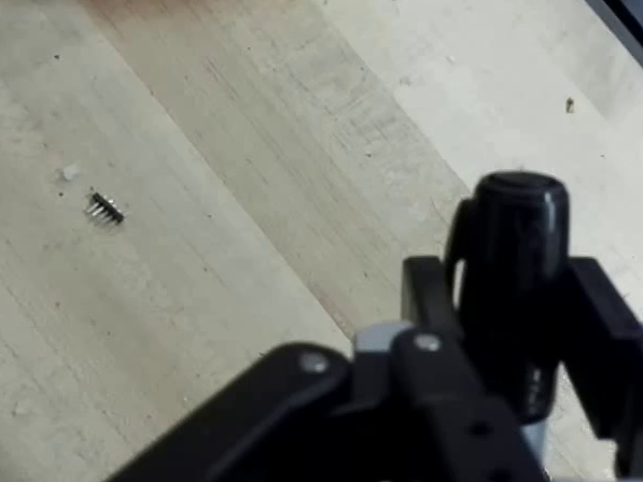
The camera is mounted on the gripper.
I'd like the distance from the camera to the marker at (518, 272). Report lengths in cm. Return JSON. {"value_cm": 15.6}
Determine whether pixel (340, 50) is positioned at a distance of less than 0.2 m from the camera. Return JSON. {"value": false}
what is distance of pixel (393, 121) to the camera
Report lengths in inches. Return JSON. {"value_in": 14.4}
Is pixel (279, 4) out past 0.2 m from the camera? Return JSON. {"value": true}
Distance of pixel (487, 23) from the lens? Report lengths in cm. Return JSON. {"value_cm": 39.7}
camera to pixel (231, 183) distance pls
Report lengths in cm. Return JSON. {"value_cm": 33.4}
